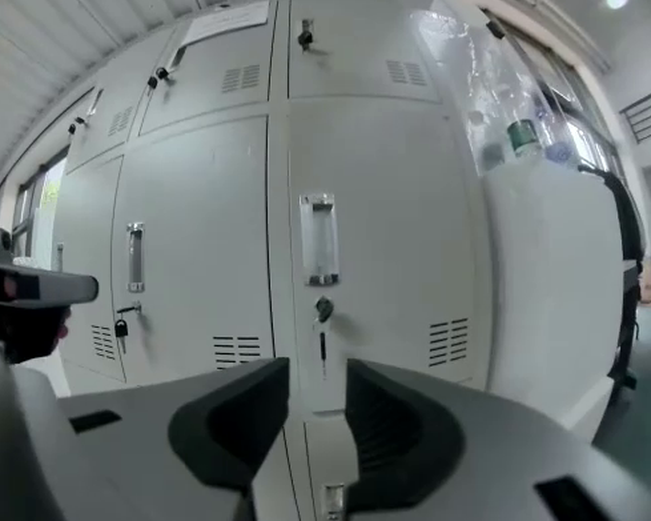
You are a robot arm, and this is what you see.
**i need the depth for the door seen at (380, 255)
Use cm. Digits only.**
24.2

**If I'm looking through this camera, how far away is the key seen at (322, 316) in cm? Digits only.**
20.9

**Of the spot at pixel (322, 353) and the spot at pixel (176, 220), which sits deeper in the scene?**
spot at pixel (176, 220)

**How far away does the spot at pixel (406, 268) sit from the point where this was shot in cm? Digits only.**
24.3

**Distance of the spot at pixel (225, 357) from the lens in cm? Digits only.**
23.8

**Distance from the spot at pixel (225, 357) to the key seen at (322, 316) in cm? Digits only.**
15.3

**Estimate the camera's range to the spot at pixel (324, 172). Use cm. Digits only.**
24.9

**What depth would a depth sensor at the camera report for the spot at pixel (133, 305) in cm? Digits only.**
23.7

